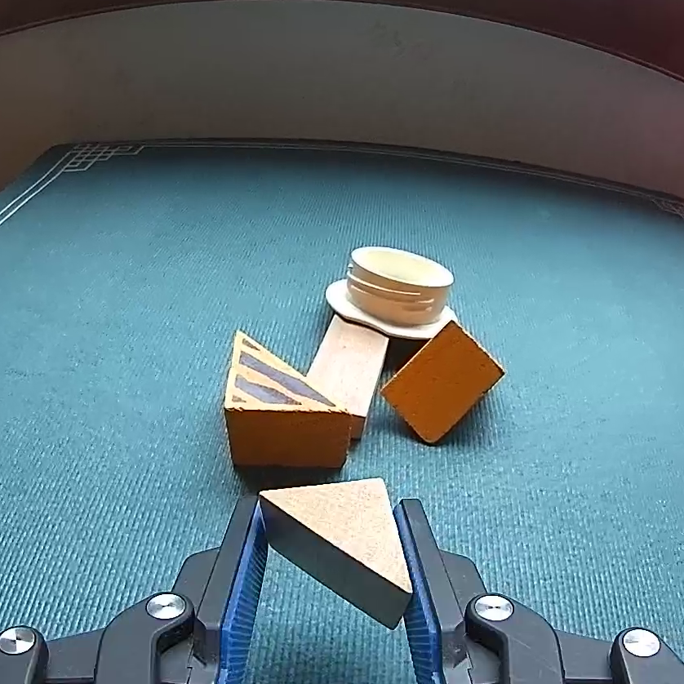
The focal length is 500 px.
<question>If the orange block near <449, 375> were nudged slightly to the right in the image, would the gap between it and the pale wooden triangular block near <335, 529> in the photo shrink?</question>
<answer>no</answer>
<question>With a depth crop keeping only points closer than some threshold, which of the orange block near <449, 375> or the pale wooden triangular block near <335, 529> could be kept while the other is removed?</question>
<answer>the pale wooden triangular block</answer>
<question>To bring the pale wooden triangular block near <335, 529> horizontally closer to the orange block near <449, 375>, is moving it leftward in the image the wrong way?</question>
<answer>yes</answer>
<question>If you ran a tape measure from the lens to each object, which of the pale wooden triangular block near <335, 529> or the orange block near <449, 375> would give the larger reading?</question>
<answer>the orange block</answer>
